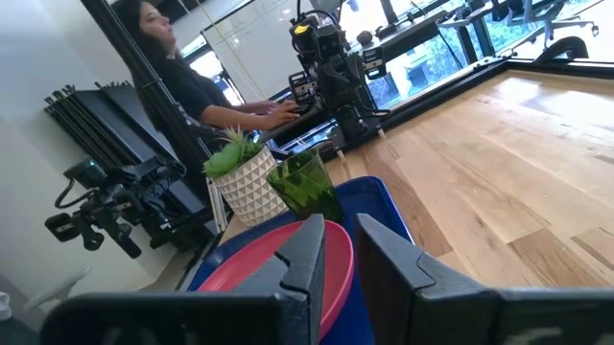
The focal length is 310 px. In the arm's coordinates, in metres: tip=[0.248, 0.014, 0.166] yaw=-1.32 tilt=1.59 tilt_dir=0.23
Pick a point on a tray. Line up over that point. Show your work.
Tray: pixel (363, 195)
Where the gripper would land: below the picture
Error right in the picture ≈ -0.006 m
Error up in the picture ≈ 0.385 m
Picture right, in the arm's axes = (cos(yaw), sin(yaw)) = (cos(-1.32), sin(-1.32)) = (0.248, -0.969)
Picture up, in the arm's axes = (-sin(yaw), cos(yaw)) = (0.969, 0.248)
Move = error right * picture right + error up * picture up = -0.006 * (0.248, -0.969) + 0.385 * (0.969, 0.248) = (0.372, 0.101) m
New position = tip + move = (0.248, 0.014) + (0.372, 0.101) = (0.620, 0.115) m
Distance to move = sqrt(0.372^2 + 0.101^2) = 0.385 m
Already lined up (within 0.02 m)? 0.385 >= 0.02, so no
